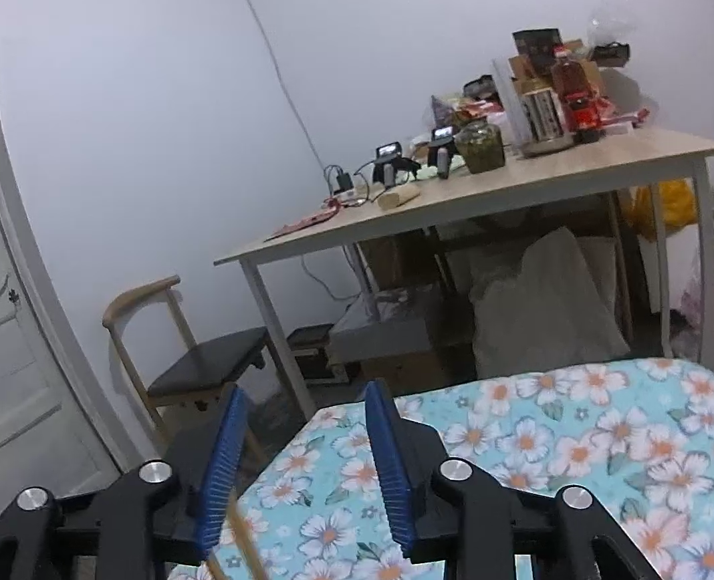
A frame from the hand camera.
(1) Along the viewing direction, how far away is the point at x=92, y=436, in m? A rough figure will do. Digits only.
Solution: 1.3
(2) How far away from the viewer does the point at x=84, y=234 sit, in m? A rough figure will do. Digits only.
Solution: 1.2
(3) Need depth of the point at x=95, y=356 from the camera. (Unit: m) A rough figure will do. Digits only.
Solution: 1.2
